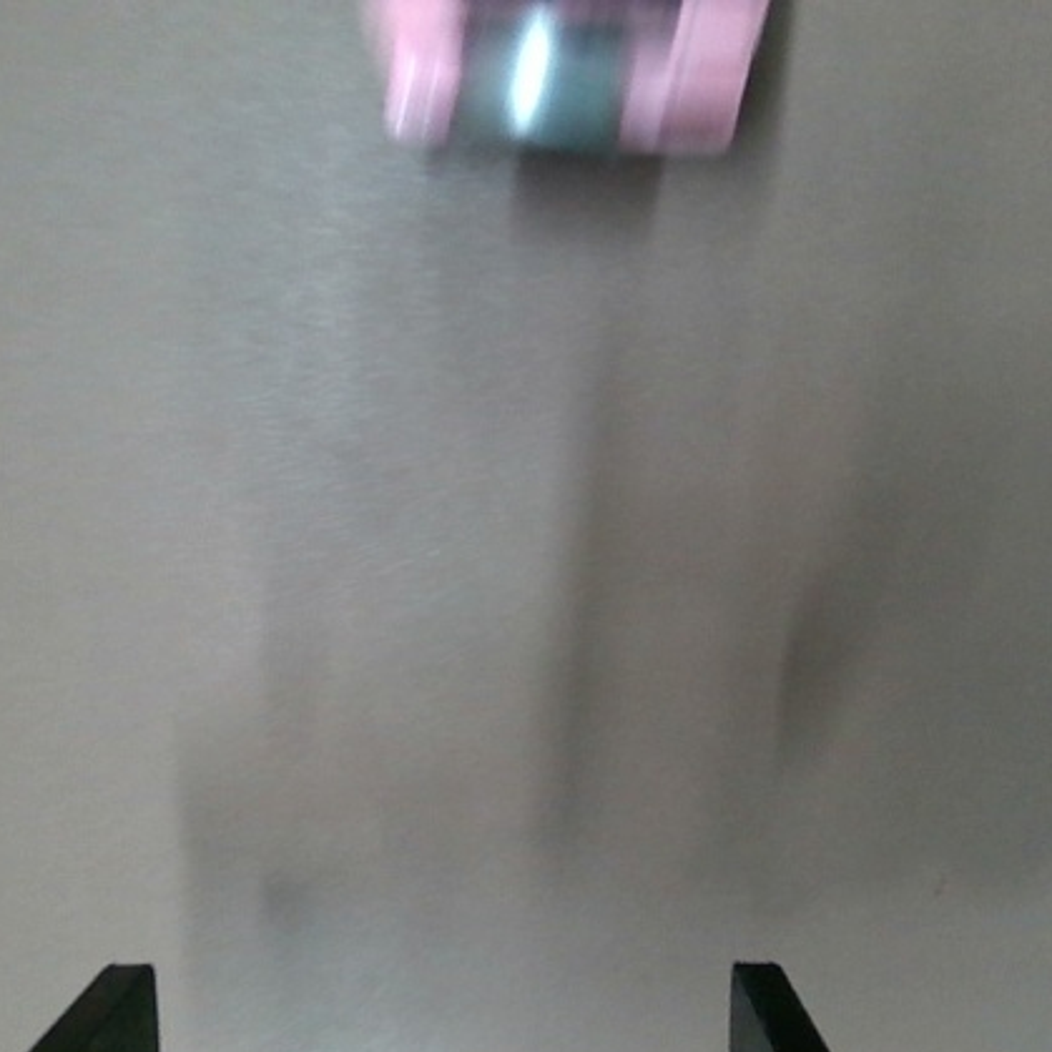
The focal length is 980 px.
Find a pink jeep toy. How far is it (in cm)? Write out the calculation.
Position in the image: (641, 76)
Edge pixels: (387, 76), (746, 76)
Size in pixels = 746 - 387 = 359 px
True size ≈ 5.4 cm
Depth = focal length * true size / size in pixels = 980 * 5.4 / 359 = 14.7 cm
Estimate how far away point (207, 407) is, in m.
0.164
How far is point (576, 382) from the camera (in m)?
0.160
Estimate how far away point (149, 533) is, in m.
0.170
